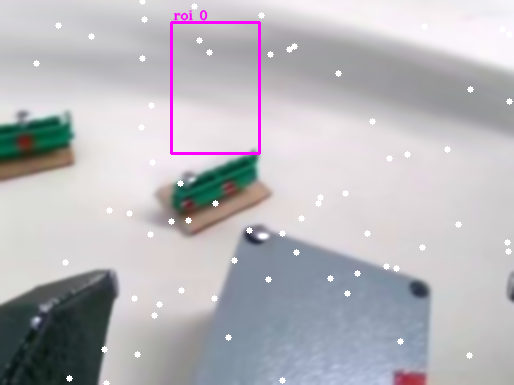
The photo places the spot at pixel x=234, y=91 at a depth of 34.3 cm.
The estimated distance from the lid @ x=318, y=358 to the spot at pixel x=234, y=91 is 20.5 cm.
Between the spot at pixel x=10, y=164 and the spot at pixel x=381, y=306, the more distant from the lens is the spot at pixel x=10, y=164.
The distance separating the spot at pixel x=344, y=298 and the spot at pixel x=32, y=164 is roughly 16.0 cm.
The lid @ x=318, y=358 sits 17.4 cm from the camera.
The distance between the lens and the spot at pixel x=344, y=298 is 19.2 cm.
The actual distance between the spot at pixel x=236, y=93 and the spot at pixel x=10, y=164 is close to 13.6 cm.
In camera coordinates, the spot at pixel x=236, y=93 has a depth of 34.2 cm.
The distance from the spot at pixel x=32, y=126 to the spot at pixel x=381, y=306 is 17.5 cm.
